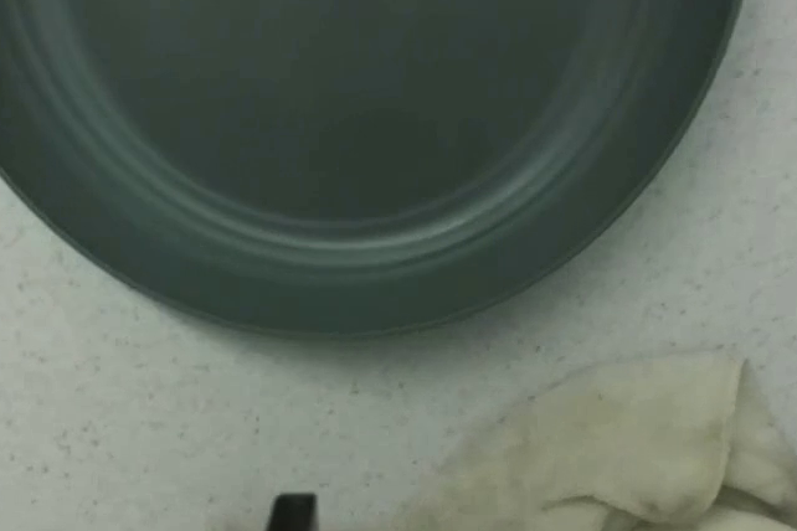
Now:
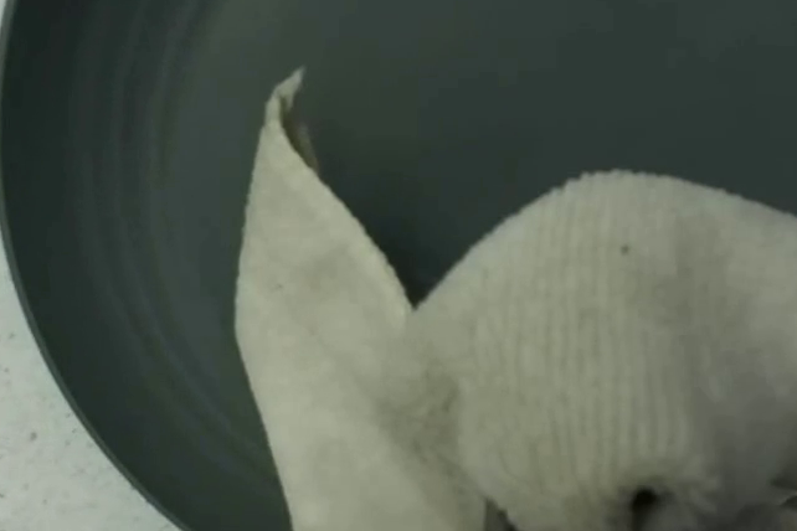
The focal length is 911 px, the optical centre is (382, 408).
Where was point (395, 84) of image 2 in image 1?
out of view
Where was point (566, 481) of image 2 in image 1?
moved
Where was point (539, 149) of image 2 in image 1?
out of view
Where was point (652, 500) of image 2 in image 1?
moved
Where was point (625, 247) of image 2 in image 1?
out of view
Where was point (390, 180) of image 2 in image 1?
out of view
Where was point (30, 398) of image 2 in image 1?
out of view
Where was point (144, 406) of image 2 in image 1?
out of view
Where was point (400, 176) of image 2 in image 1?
out of view
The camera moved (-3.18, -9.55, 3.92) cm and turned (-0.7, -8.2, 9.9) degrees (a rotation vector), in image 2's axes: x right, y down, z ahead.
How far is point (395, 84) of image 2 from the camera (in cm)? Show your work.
Match in image 1: out of view, so can't triangulate
Depth by eye: about 24.1 cm
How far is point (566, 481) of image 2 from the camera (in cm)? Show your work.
Match in image 1: it moved, so can't triangulate
Depth by eye: about 13.3 cm
